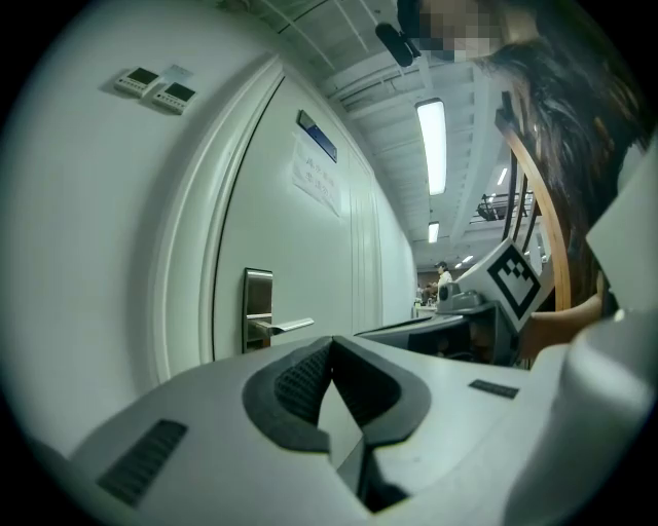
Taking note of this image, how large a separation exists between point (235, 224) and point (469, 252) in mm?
5504

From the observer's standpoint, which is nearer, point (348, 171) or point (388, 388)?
point (388, 388)

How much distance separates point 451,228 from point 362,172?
339.7cm

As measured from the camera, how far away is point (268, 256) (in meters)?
0.361

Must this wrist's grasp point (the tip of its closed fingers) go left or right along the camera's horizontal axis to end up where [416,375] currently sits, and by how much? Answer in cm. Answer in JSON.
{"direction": "right", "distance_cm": 3.1}

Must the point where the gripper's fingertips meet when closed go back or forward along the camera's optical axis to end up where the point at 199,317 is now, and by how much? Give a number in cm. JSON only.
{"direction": "forward", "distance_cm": 10.8}

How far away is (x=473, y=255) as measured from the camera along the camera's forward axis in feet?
12.152

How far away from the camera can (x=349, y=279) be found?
2.259 feet

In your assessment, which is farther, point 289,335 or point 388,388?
point 289,335

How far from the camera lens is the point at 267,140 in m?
0.369

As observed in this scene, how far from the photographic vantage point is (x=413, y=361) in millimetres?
67

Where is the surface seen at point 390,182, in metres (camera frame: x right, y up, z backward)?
(0.843, 1.117, -1.949)

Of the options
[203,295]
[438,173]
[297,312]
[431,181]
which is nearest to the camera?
[203,295]

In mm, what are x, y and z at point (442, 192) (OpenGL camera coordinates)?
(1335, 825, -1510)

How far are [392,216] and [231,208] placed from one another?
1.858 m

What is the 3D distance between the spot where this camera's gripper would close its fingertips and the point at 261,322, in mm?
266

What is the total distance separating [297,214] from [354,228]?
0.399 metres

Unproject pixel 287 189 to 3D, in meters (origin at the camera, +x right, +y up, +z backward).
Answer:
(-0.126, 0.215, -0.426)

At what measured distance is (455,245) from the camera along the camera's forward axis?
11.818ft

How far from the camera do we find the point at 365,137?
1.294 meters

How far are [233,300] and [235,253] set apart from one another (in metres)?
0.097

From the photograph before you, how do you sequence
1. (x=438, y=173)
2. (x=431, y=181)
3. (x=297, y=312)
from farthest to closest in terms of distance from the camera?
(x=431, y=181), (x=438, y=173), (x=297, y=312)

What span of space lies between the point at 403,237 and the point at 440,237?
7.015 ft

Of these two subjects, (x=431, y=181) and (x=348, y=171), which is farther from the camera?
(x=431, y=181)

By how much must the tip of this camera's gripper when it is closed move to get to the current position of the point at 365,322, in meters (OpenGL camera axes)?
(0.185, -0.273, -0.688)

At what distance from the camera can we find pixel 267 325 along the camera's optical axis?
0.960ft

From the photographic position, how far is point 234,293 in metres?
0.283
